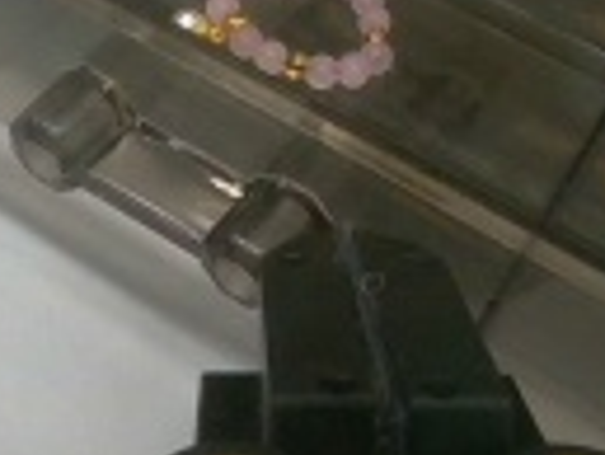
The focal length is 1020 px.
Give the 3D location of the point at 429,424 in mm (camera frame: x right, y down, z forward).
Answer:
(9, 15, 76)

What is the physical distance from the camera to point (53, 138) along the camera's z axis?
11.7 cm

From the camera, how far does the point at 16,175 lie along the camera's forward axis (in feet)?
0.696

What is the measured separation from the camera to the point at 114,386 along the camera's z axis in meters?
0.186

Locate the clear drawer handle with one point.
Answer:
(157,175)

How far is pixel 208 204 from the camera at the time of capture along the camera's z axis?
120mm

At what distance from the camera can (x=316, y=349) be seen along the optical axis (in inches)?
3.27

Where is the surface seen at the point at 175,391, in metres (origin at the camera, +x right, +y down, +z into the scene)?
(-0.024, 0.030, 0.187)

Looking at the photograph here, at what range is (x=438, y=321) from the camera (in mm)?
86

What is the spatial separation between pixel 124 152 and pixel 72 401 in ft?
0.248

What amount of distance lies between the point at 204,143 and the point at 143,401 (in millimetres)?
86

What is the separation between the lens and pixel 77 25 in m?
0.108

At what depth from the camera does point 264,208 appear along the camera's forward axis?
0.350 feet

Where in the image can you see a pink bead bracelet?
[297,11]

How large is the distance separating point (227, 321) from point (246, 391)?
111 mm

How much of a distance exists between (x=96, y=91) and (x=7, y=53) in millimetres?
16
